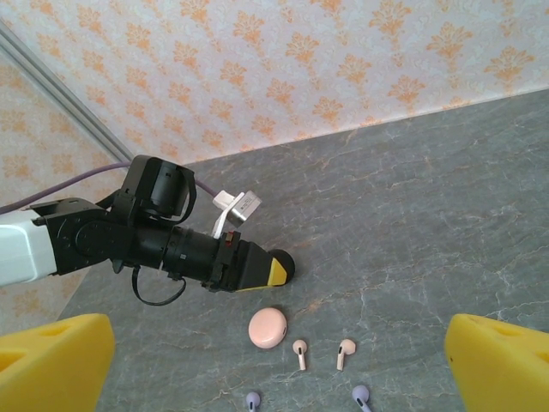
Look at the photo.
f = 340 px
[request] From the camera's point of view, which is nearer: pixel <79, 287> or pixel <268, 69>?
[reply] pixel <268, 69>
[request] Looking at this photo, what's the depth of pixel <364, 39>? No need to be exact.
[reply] around 0.52m
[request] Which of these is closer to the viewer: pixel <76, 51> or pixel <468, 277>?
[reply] pixel <468, 277>
